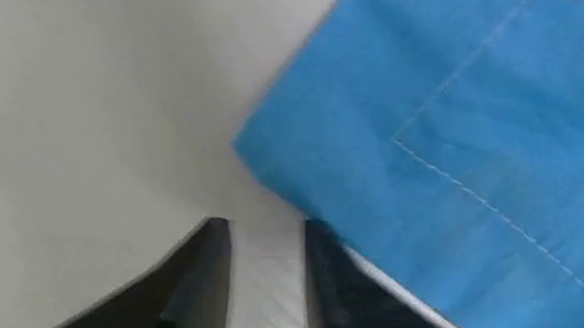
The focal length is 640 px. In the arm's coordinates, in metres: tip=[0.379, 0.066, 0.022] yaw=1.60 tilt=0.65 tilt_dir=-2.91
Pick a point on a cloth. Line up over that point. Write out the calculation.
Cloth: pixel (541, 112)
Going straight down, the gripper lands at: (267, 223)
Gap right in the image: about 0.060 m
Gap up in the image: about 0.028 m
Image right, in the arm's axes = (cos(yaw), sin(yaw)) = (cos(1.60), sin(1.60)) = (-0.029, 1.000)
Image up, in the arm's axes = (-sin(yaw), cos(yaw)) = (-1.000, -0.029)
Move = gap right * image right + gap up * image up = 0.060 * (-0.029, 1.000) + 0.028 * (-1.000, -0.029) = (-0.030, 0.059) m
New position = tip + move = (0.379, 0.066) + (-0.030, 0.059) = (0.349, 0.125) m
Distance to move = sqrt((-0.030)^2 + 0.059^2) = 0.066 m
Already lined up (within 0.02 m)? 0.066 >= 0.02, so no
